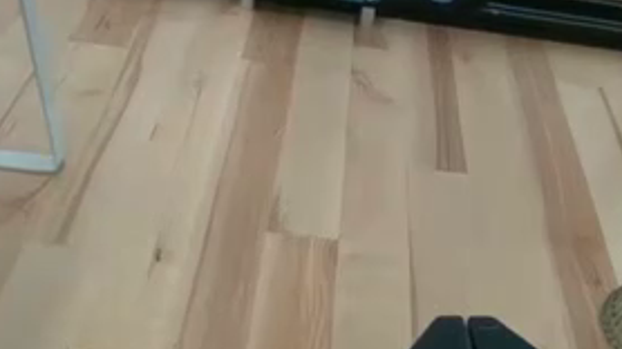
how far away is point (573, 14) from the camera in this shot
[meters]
0.721 m
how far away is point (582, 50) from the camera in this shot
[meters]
0.697 m
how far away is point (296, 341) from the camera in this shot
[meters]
0.397 m
